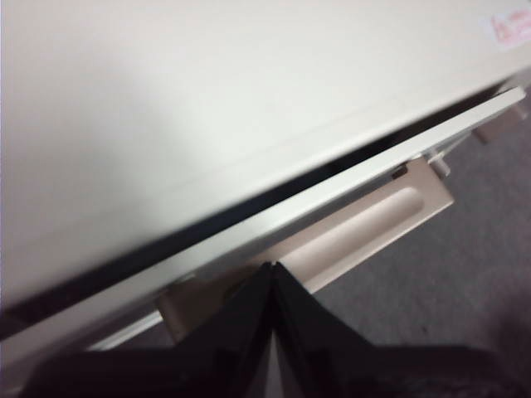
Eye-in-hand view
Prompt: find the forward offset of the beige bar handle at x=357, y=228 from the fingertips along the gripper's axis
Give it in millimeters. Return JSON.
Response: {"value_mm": 29}

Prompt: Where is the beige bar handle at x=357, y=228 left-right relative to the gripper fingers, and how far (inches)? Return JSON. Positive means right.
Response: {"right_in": 1.3}

